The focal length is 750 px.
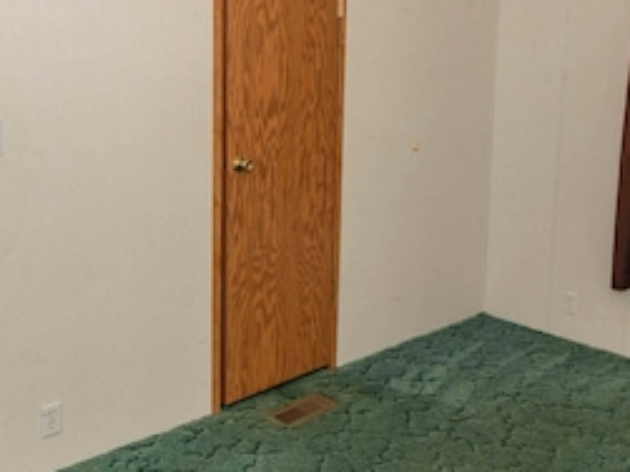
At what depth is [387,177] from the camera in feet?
12.4

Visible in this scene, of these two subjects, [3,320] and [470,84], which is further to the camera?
[470,84]

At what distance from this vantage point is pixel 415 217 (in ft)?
13.1

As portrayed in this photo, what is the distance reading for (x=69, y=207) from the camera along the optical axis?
268 centimetres

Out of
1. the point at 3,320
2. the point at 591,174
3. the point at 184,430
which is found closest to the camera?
the point at 3,320

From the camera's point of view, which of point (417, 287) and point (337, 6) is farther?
point (417, 287)

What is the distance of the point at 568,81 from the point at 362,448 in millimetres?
2200

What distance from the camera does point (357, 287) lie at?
3.77 m

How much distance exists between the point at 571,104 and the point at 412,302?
53.3 inches

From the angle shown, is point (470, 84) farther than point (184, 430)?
Yes

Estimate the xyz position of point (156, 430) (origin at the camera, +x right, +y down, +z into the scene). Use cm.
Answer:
(-63, 77, 310)

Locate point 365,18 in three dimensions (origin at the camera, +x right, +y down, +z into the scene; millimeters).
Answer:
(241, -1033, 3480)

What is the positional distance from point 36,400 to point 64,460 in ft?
0.90

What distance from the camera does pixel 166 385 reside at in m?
3.10

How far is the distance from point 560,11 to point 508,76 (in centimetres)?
47

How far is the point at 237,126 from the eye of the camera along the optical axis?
3092 mm

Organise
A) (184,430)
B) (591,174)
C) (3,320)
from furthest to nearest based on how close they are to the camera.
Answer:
(591,174)
(184,430)
(3,320)

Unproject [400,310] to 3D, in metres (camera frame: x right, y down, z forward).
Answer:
(0.46, 0.38, 4.03)

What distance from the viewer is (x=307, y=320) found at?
3.56 m

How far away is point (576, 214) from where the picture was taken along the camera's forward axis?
397 cm

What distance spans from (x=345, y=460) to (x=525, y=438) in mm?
760

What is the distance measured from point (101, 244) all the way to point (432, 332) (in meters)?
2.09

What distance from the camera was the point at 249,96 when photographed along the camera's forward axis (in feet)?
10.2
